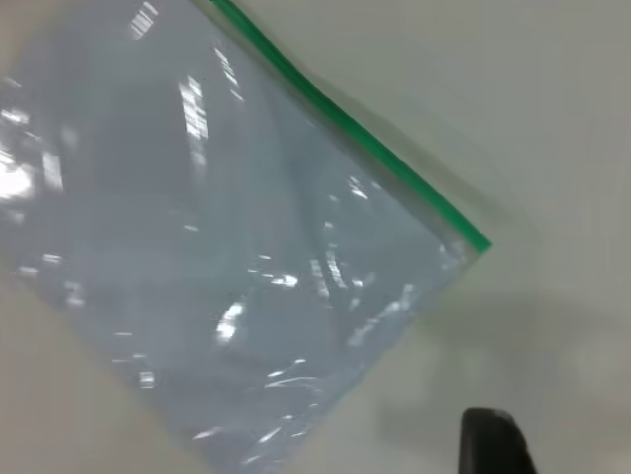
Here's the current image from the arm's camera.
1. What's the distance to the spot at pixel (514, 104) from the camera position?
Around 50.2 centimeters.
2. What's the distance to the spot at pixel (537, 181) from the camera position?
Around 49.7 centimeters.
3. What's the distance to the spot at pixel (626, 364) from the camera position?
Around 48.3 centimeters.
4. What's the distance to the spot at pixel (549, 305) from the camera position?
Around 48.9 centimeters.
5. What's the distance to the spot at pixel (173, 330) from the camera position?
Around 50.6 centimeters.
